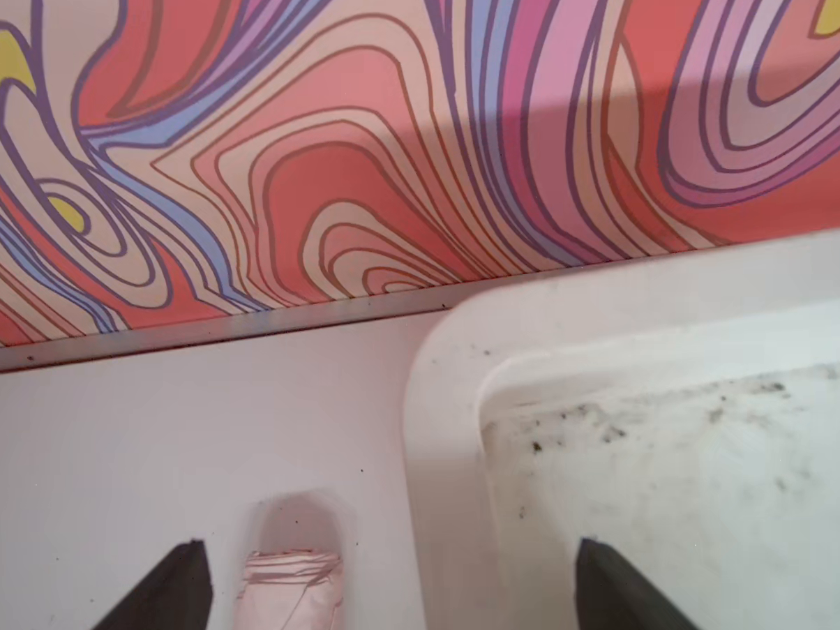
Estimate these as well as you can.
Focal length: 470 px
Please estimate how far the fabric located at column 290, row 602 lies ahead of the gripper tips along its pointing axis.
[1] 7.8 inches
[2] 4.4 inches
[2]
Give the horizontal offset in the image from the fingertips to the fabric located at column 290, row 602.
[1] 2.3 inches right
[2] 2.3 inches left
[2]
